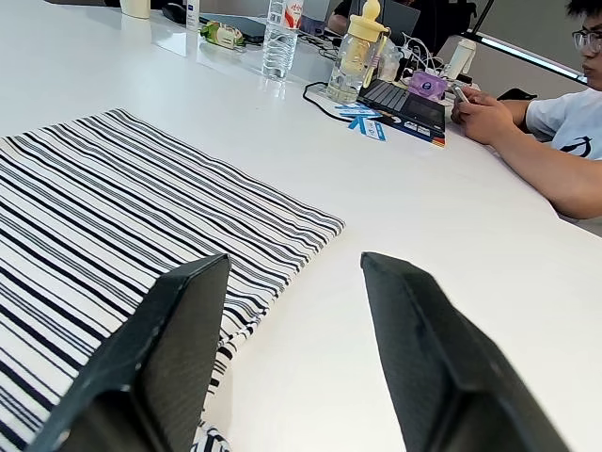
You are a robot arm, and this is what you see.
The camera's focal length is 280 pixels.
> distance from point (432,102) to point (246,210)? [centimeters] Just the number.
86.0
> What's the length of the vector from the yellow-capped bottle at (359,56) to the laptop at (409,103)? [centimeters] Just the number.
27.5
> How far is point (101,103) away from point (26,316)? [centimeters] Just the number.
31.5
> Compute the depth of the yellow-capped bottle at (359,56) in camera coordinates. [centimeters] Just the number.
61.4
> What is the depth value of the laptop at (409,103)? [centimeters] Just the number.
81.6
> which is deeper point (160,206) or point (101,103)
point (101,103)
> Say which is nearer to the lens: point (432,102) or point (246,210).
point (246,210)
